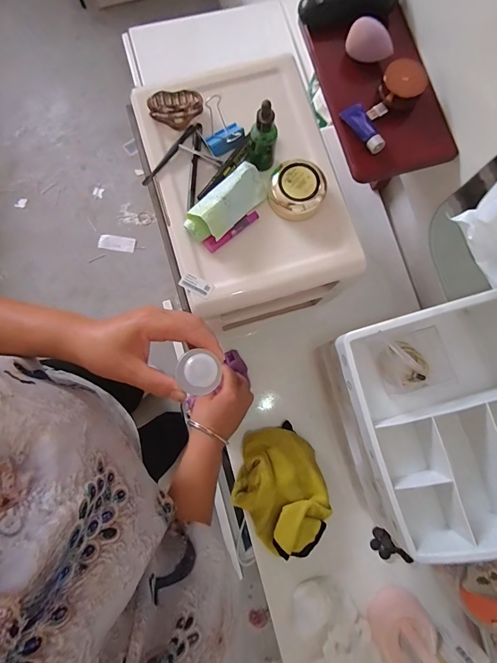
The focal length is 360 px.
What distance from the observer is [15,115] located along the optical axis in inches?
59.72

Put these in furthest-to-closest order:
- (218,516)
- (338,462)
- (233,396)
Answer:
1. (218,516)
2. (338,462)
3. (233,396)

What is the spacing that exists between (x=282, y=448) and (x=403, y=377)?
0.220 m

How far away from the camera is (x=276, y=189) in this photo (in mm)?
460

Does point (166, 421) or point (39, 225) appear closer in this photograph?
point (166, 421)

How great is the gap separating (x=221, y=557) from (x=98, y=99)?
1.808 m

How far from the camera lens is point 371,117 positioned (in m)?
0.445

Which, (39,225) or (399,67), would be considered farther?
(39,225)

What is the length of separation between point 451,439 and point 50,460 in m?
0.452

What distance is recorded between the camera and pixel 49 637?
0.681 feet

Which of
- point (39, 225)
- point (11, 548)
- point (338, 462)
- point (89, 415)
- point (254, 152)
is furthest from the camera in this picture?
point (39, 225)

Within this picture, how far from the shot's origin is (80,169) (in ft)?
4.802

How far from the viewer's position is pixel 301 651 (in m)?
0.550

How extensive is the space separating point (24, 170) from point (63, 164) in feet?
0.522

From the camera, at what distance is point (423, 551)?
408 millimetres

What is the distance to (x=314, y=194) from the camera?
0.437 metres

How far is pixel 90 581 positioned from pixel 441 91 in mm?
663

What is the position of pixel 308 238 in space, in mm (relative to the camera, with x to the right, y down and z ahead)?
(77, -118, 460)

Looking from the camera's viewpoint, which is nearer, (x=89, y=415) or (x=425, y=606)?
(x=89, y=415)

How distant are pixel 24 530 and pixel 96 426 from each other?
11.1cm

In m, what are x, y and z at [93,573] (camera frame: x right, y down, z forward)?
(-0.108, 0.167, 0.249)

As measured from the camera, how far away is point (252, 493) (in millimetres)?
550

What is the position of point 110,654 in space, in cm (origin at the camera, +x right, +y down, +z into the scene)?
(-9.8, 23.1, 25.8)
